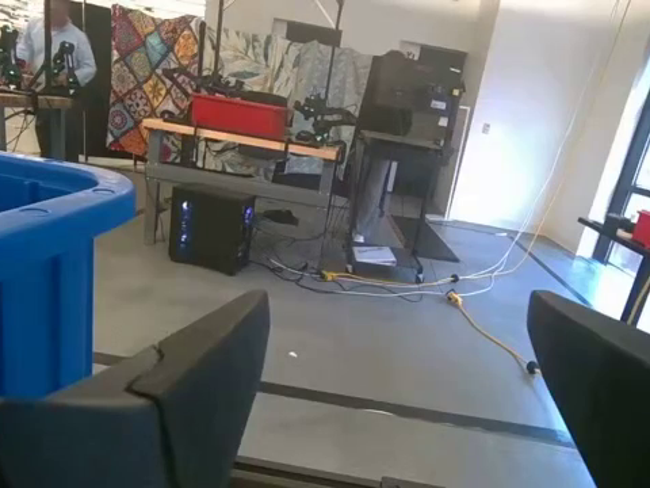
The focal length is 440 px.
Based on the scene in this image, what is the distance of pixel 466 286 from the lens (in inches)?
132.14

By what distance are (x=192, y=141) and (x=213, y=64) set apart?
101.81 inches

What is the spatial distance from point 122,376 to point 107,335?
220.2 cm

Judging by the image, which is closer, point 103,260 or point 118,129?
point 103,260

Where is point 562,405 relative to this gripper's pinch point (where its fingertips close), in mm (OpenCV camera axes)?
(32, 15, -23)

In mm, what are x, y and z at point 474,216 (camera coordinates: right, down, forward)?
(1819, -337, 5217)

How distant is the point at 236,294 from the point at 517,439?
1.652m

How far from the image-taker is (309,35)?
17.016 feet

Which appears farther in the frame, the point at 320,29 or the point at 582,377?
the point at 320,29

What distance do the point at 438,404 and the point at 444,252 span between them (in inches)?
94.38

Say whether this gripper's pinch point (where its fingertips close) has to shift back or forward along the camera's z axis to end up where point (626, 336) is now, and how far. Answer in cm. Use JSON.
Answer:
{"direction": "back", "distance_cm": 3.4}

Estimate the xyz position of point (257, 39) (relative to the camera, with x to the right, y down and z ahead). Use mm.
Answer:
(-778, -2390, 5151)

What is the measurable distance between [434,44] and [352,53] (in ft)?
3.494

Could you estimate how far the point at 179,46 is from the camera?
512.9 centimetres

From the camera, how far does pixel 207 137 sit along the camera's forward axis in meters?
2.797

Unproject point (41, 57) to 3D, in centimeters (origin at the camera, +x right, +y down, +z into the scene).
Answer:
(-209.8, -138.1, 331.9)

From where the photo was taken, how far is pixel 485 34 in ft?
16.146

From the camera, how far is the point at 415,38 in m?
5.351

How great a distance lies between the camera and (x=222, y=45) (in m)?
5.181

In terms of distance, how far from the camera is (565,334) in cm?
8.5

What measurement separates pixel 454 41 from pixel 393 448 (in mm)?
5127

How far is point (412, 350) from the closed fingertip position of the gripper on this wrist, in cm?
231.0

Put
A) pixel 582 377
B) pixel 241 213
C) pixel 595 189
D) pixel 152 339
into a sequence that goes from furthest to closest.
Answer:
1. pixel 595 189
2. pixel 241 213
3. pixel 152 339
4. pixel 582 377

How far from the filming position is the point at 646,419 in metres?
0.064

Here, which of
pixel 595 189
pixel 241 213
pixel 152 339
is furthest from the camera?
pixel 595 189

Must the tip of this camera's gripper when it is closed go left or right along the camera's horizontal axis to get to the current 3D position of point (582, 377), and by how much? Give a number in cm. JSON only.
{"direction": "right", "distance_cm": 3.3}

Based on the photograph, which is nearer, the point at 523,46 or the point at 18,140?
the point at 18,140
